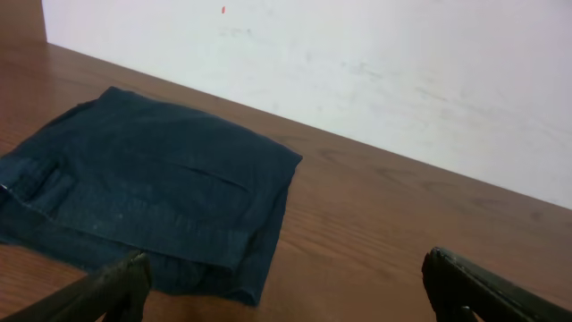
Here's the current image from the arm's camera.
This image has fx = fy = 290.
- How far is the spot at pixel x=405, y=54 from where the picture was taken, in centimeters? Format: JSON
- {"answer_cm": 52.0}
- Let me know how far beyond the spot at pixel x=88, y=123 the spot at pixel x=62, y=80 sits along the viewing direction. [centimeters] Format: JSON
- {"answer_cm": 17.4}
- Looking at this photo, what's the depth of the spot at pixel x=10, y=109, in centimeters? Format: JSON
- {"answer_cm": 38.1}
